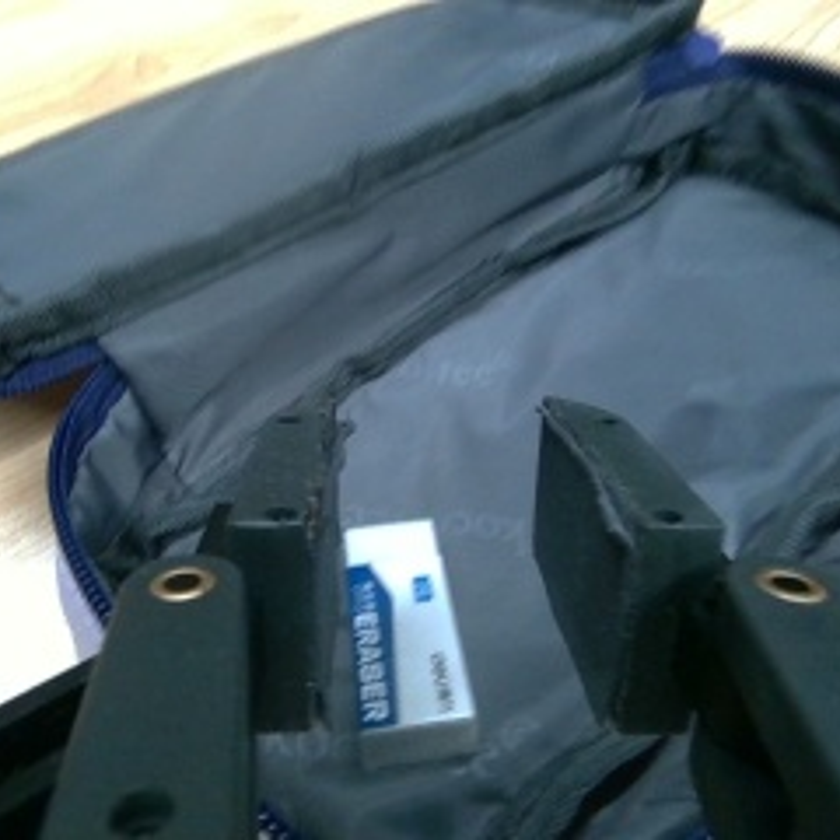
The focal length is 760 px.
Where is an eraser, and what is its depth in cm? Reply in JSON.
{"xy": [411, 638], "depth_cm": 13.4}
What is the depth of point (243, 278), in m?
0.15
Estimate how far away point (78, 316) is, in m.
0.14
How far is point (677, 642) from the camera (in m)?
0.07
